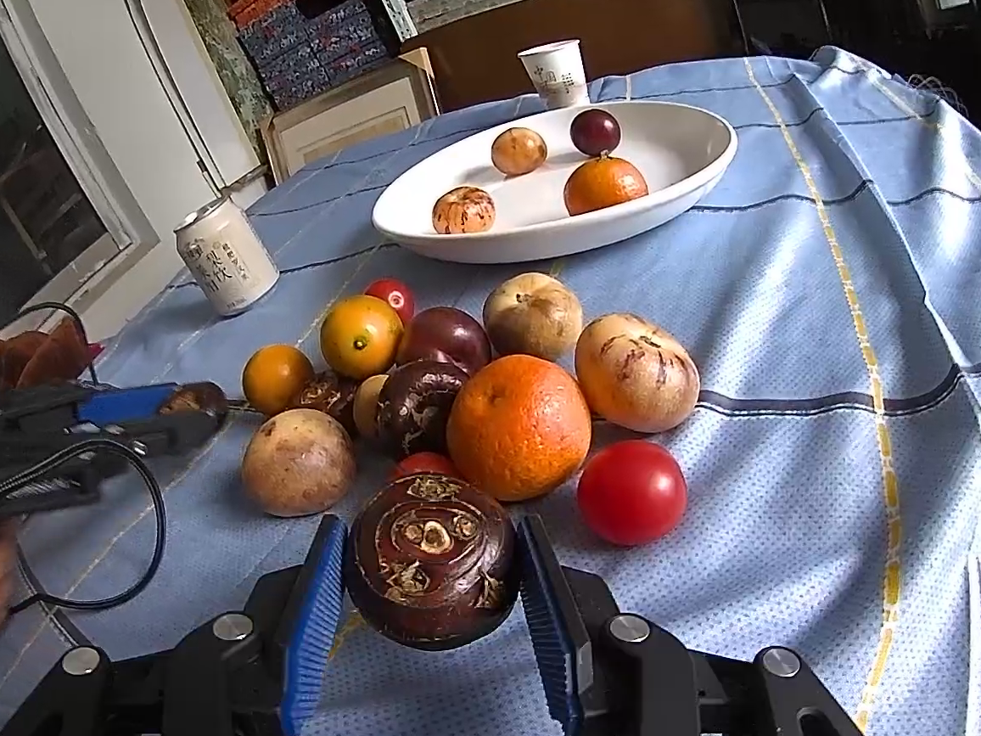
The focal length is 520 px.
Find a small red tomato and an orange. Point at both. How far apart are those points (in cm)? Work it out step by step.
Small red tomato: pixel (630, 491), depth ≈ 13.4 cm
Orange: pixel (517, 436), depth ≈ 15.1 cm
Offset in the image plane ≈ 3.2 cm
Depth offset = 15.1 − 13.4 = 1.7 cm
Straight-line distance = √(offset in the image plane² + depth offset²) = √(3.2² + 1.7²) = 3.6 cm
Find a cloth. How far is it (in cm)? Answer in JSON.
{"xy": [852, 398], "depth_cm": 14.1}
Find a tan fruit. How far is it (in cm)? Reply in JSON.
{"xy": [531, 314], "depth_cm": 20.6}
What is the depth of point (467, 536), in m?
0.110
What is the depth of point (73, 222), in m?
1.214
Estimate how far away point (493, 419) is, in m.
0.155
